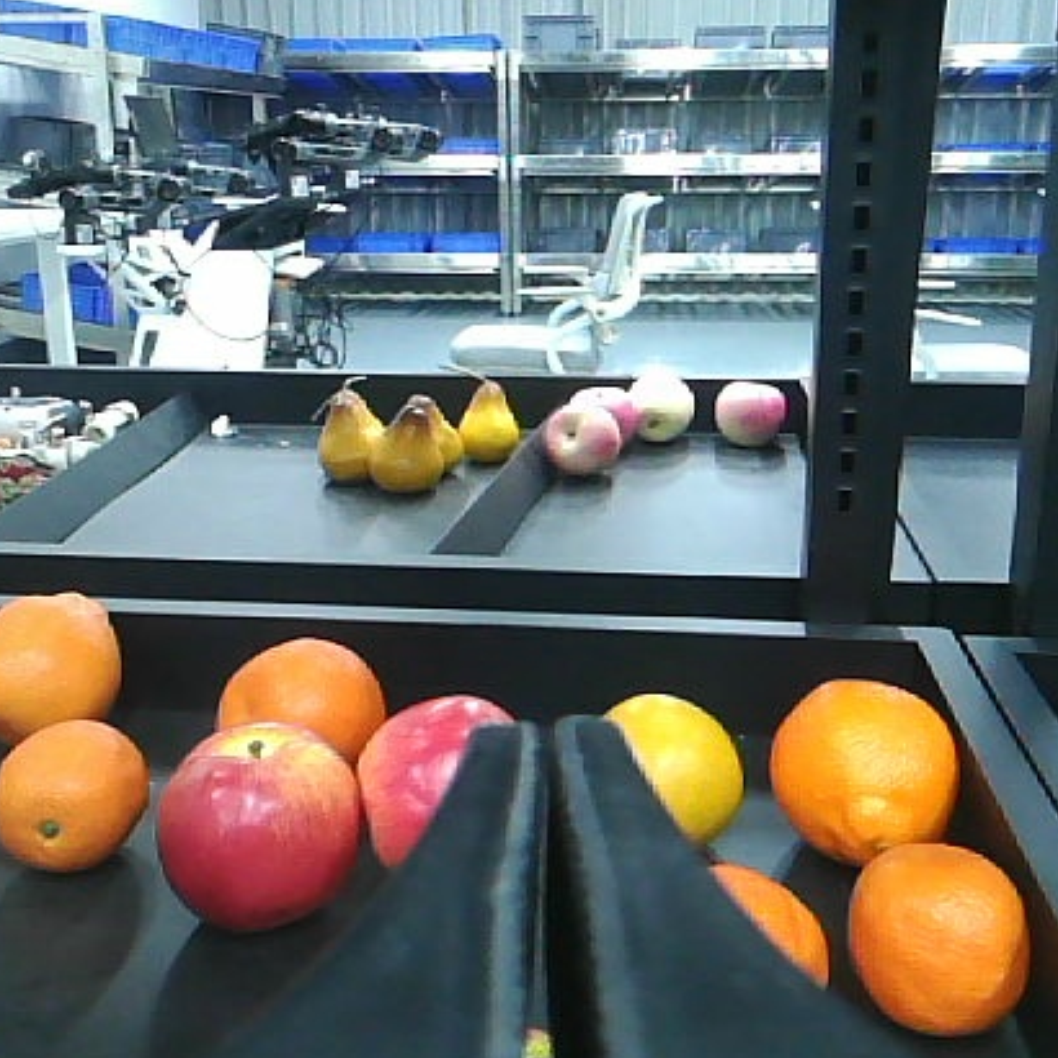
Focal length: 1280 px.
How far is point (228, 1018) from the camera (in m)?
0.543
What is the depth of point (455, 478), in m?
1.356
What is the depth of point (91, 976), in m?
0.569
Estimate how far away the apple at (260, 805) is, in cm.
58.1
